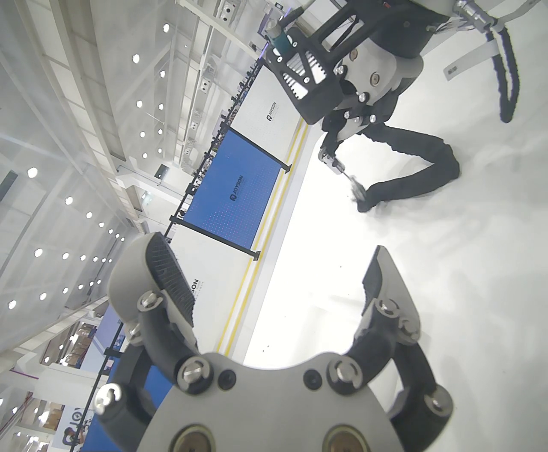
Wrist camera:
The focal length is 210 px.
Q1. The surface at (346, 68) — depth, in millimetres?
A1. roughly 200 mm

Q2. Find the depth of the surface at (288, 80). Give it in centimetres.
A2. roughly 16.0 cm

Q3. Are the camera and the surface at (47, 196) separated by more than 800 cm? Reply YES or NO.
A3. NO

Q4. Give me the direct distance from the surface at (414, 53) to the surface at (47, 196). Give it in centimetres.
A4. roughly 591.1 cm

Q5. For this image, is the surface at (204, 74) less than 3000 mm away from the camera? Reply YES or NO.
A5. NO

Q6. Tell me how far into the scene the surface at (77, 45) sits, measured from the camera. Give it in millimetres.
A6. roughly 2982 mm

